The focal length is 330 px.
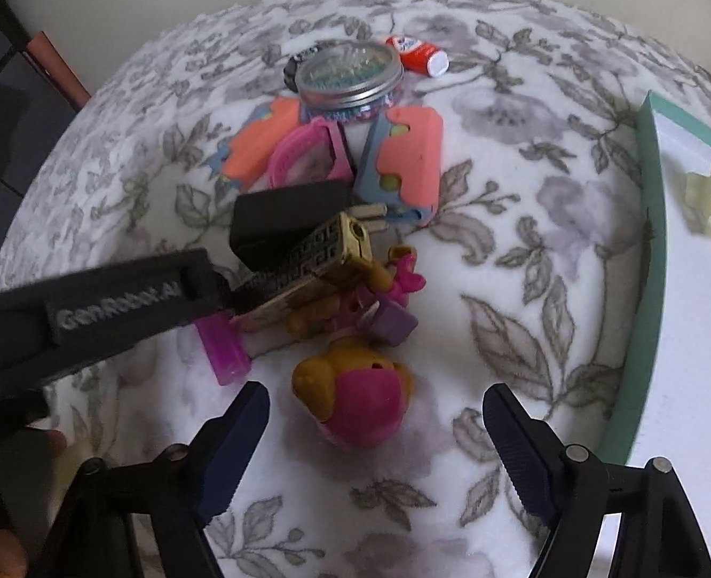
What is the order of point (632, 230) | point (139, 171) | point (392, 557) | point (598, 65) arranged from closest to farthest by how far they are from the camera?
1. point (392, 557)
2. point (632, 230)
3. point (598, 65)
4. point (139, 171)

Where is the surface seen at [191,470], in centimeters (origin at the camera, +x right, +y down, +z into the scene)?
(-4.1, 4.4, 6.5)

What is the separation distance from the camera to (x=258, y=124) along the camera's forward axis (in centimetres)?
18.8

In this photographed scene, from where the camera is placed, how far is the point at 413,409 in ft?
0.426

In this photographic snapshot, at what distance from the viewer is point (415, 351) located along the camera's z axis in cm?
13.8

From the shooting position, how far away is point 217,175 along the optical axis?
0.208 metres

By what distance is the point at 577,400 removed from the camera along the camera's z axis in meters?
0.113

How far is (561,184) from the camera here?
0.148 metres

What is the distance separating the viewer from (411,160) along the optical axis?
150 millimetres

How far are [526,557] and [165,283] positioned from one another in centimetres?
17.4

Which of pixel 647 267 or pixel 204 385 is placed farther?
pixel 204 385

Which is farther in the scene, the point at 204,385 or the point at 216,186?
the point at 216,186

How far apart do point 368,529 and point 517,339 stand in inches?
4.17

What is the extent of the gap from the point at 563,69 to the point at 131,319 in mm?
306

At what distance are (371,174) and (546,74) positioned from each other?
0.176 m

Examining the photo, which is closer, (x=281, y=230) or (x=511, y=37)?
(x=281, y=230)

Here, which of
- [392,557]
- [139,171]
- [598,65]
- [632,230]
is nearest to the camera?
[392,557]

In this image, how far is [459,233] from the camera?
0.152 m

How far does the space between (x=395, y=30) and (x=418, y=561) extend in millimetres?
379

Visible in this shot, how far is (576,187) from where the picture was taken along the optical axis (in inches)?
5.72

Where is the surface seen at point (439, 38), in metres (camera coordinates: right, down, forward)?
(0.069, -0.217, 0.216)

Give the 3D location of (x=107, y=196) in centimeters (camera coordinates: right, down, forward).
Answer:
(-24.7, -9.3, 24.8)
